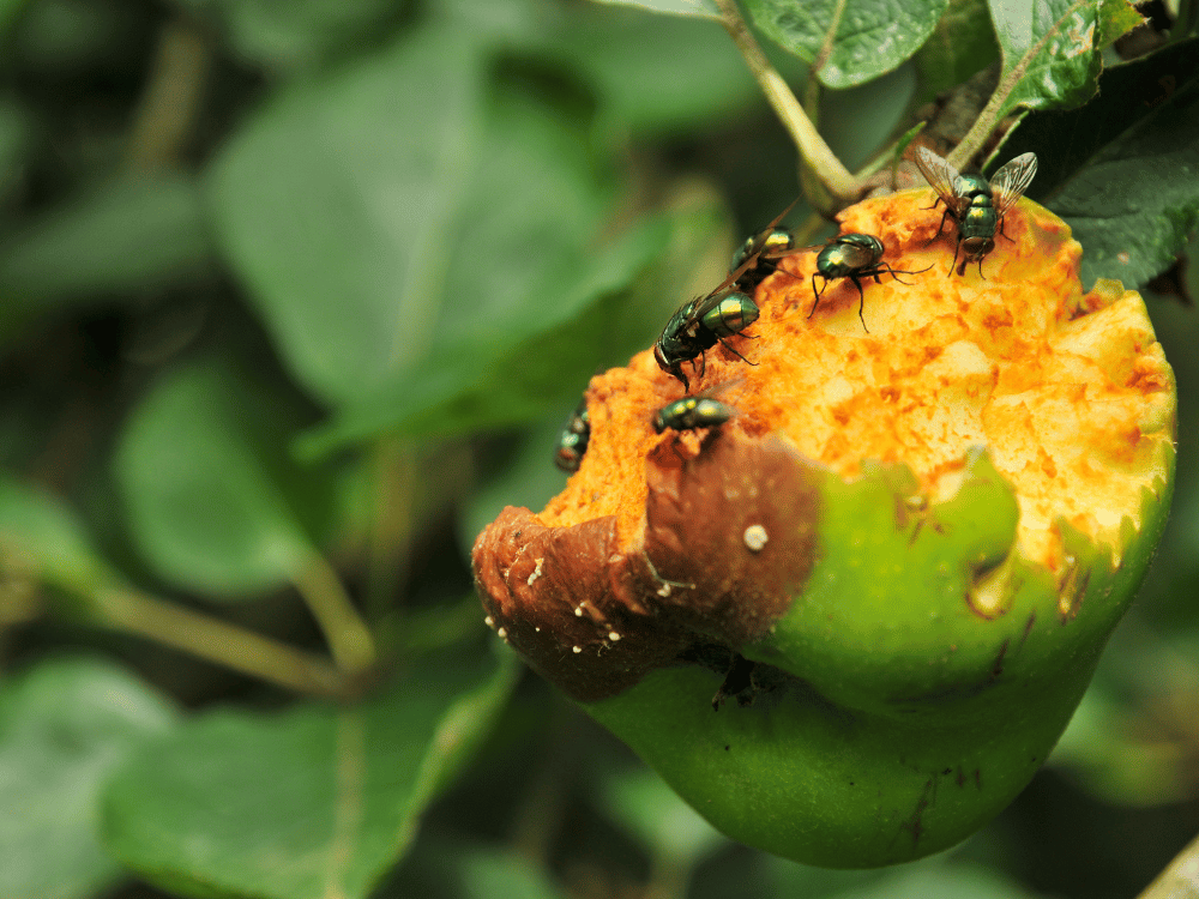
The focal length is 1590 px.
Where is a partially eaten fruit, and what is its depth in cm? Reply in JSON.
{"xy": [857, 541], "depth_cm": 12.5}
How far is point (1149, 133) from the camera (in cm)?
14.9
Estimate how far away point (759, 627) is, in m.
0.130
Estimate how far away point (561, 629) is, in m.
0.138
